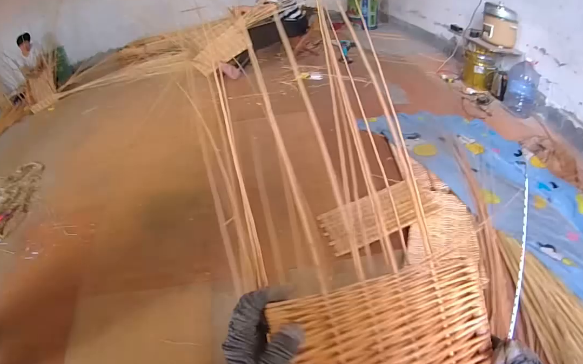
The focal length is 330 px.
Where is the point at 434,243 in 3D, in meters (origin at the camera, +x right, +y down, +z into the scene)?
(0.488, 0.195, 1.041)

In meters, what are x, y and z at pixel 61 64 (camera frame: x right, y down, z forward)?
(-2.259, -1.271, 2.599)

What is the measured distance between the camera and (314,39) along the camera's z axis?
238.3 centimetres

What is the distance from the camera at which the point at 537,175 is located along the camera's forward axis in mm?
1220

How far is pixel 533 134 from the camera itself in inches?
59.72

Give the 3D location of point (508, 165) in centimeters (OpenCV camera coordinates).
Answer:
(97.4, -10.6, 126.5)

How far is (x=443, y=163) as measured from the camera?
1.301m

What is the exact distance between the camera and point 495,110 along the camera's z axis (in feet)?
5.905

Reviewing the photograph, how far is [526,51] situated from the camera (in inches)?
62.91

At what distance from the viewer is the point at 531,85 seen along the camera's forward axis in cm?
161.9

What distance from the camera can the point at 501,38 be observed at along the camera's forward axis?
1.681m

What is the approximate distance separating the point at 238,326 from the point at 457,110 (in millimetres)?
2012

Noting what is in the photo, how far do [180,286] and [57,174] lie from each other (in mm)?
1300

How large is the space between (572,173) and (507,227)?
71.8 centimetres

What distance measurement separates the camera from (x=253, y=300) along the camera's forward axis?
0.293m
